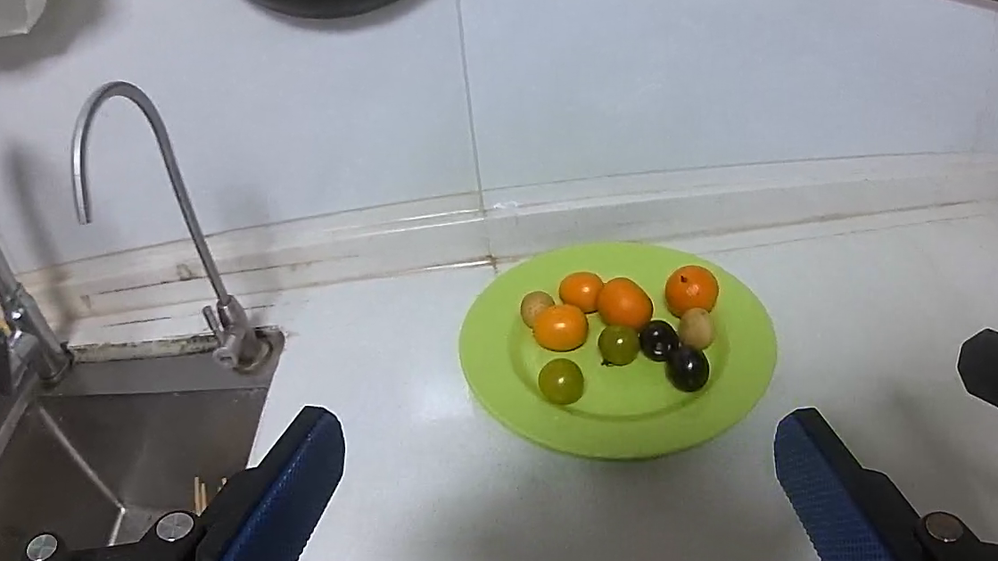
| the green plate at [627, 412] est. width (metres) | 0.21 |
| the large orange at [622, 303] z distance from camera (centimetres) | 37 |
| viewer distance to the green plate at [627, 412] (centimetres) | 33 |
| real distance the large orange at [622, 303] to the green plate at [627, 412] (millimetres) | 77 |
